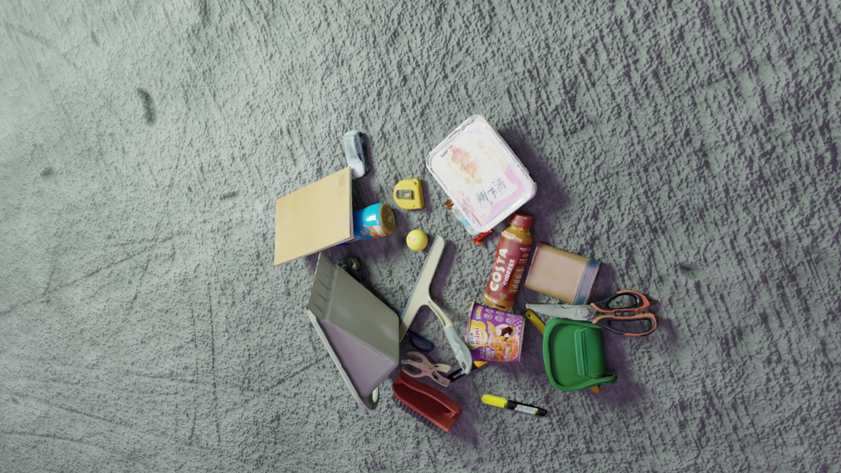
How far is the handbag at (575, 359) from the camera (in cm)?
103.9
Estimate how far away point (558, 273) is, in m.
1.036
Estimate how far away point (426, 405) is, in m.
1.160
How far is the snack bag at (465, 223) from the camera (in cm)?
109.8
